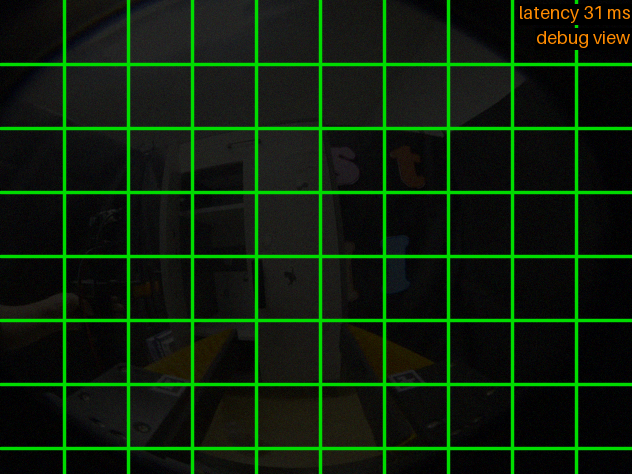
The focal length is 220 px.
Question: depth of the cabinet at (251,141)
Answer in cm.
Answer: The depth is 59.9 centimetres.

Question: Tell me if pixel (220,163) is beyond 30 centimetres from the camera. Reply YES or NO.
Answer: YES

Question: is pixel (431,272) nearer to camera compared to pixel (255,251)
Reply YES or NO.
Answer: NO

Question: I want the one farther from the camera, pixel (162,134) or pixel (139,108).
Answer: Looks like pixel (162,134).

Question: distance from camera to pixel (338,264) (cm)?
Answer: Estimated at 57.1 centimetres.

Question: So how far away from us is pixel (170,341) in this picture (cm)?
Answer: 56.5 centimetres, roughly.

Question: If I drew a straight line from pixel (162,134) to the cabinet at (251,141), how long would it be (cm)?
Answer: About 242.5 centimetres, straight-line.

